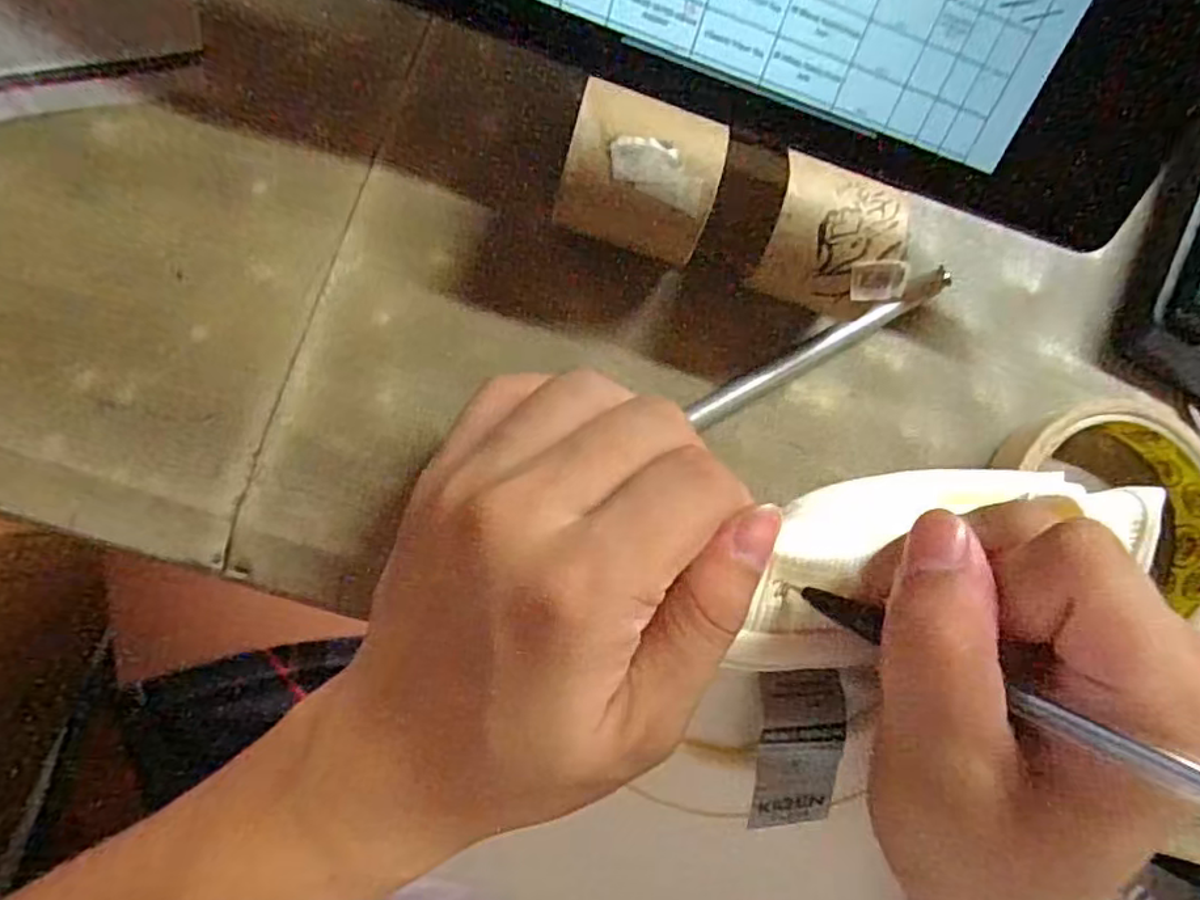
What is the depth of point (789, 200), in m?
0.204
